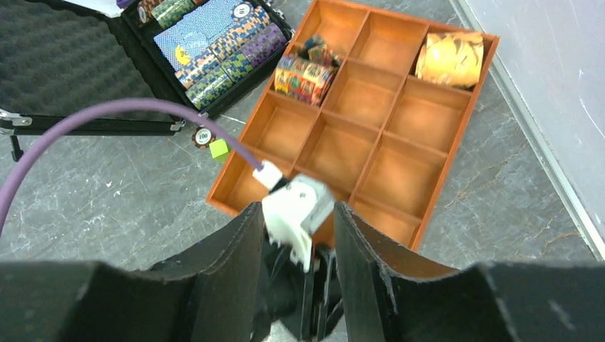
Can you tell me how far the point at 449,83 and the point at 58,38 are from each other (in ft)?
1.796

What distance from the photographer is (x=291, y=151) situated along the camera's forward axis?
17.58 inches

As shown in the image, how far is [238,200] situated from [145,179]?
0.169 m

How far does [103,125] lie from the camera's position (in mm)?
367

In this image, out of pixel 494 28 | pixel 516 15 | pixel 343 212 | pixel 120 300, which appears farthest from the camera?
pixel 494 28

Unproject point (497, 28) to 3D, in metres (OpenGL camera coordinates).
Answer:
(0.275, 0.200, -0.427)

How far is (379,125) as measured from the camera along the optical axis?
431mm

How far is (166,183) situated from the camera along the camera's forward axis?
0.477 meters

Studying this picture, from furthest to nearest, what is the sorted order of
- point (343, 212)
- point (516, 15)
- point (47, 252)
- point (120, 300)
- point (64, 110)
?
point (47, 252) > point (516, 15) > point (64, 110) > point (343, 212) > point (120, 300)

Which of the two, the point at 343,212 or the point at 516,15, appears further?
the point at 516,15

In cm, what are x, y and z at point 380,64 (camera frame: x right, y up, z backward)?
(11.7, 15.8, -45.2)

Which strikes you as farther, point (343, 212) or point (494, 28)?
point (494, 28)

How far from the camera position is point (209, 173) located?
46.6 centimetres

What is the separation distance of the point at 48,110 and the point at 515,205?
0.547 metres

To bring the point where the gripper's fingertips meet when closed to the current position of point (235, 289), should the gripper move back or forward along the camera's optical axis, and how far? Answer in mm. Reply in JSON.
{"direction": "back", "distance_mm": 67}

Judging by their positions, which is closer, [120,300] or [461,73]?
[120,300]

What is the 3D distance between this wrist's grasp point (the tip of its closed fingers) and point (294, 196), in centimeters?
11.5

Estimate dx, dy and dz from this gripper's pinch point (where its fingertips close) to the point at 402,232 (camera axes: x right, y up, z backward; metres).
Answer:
(0.126, -0.058, -0.231)

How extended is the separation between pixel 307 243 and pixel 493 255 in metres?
0.245

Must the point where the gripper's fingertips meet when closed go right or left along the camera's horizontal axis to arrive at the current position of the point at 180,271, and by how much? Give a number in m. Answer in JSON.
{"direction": "left", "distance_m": 0.024}

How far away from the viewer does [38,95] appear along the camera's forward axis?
0.343 metres

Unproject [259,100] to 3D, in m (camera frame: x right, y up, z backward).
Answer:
(-0.059, 0.102, -0.440)

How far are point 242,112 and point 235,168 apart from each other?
104mm

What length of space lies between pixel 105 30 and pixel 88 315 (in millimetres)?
644

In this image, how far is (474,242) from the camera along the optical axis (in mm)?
367

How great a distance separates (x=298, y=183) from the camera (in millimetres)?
271

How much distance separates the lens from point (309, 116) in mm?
442
